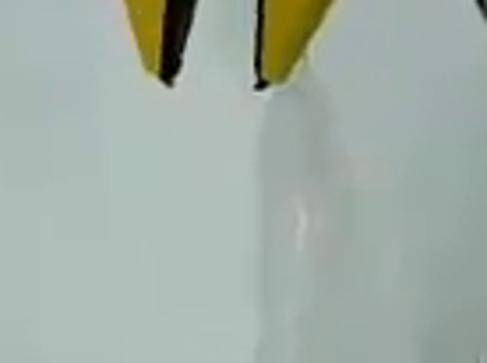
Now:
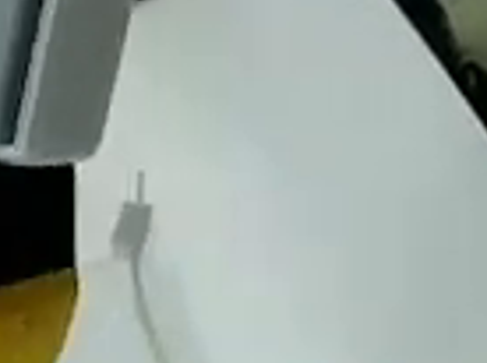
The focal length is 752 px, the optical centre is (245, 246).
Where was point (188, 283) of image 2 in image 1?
[192, 139]
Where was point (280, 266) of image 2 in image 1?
[284, 136]
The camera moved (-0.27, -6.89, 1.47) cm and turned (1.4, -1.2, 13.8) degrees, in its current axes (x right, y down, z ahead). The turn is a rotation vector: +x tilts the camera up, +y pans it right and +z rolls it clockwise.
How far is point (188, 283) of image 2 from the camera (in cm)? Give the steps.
Match in image 1: (192, 139)
Lens distortion: small
With the camera's turn undone = (192, 139) rotated by (-1.4, 1.2, -13.8) degrees = (186, 171)
Shift in y = 171 - 283 = -112 px
Pixels from centre = 171 - 246 = -75 px
Depth = (focal length × move down - pixels from centre × move ahead) / shift = (752 × (-6.89) - (-75) × 1.47) / (-112) = (-5181.28 - (-110.25)) / (-112) = -5071.03 / (-112) = 45.3 cm
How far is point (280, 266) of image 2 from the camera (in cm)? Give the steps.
Match in image 1: (284, 136)
Lens distortion: small
With the camera's turn undone = (284, 136) rotated by (-1.4, 1.2, -13.8) degrees = (274, 146)
Shift in y = 146 - 266 = -120 px
Pixels from centre = 146 - 246 = -100 px
Depth = (focal length × move down - pixels from centre × move ahead) / shift = (752 × (-6.89) - (-100) × 1.47) / (-120) = (-5181.28 - (-147)) / (-120) = -5034.28 / (-120) = 42.0 cm
